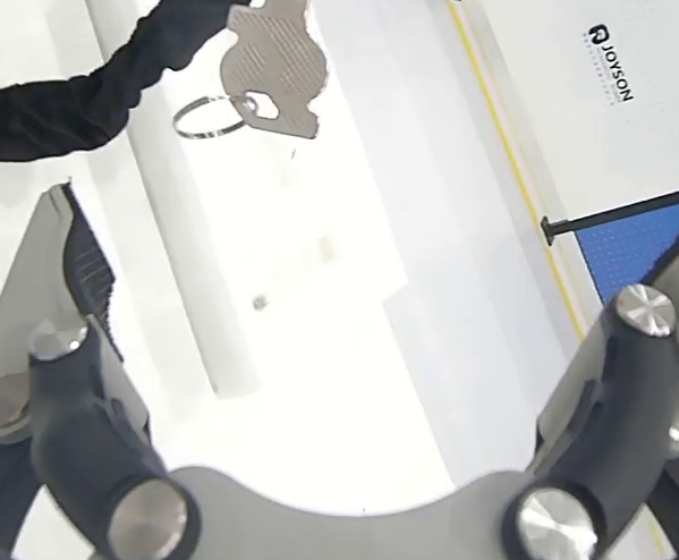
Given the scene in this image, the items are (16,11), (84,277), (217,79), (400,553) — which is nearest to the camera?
(400,553)

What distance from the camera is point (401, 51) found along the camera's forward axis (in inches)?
85.47

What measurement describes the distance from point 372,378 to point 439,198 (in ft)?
5.467

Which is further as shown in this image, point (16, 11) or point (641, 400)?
point (16, 11)

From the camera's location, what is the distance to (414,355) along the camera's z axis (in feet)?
5.577

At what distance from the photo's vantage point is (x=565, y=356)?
2.737 m

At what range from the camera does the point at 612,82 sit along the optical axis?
9.114ft

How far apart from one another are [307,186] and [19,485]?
373 millimetres

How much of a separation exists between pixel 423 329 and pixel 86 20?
1.533m

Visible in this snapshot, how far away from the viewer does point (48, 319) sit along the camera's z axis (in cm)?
9.4

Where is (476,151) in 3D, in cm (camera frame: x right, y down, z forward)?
(64.3, -60.8, 253.7)

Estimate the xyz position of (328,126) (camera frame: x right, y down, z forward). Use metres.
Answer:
(-0.014, -0.135, 0.469)

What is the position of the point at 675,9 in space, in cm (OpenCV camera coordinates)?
(178.1, -139.9, 251.8)

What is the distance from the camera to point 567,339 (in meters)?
2.832

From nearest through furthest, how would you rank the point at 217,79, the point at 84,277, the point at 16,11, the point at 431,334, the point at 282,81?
the point at 84,277 < the point at 282,81 < the point at 16,11 < the point at 217,79 < the point at 431,334

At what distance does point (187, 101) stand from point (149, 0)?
7.1cm

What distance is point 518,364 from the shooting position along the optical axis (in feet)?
7.468

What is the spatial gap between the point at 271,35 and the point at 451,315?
1.868 meters

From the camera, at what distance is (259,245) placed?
389 mm

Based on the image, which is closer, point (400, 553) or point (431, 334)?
point (400, 553)

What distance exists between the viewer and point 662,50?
2607 mm

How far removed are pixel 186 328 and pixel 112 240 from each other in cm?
7.4

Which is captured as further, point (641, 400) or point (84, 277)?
point (84, 277)
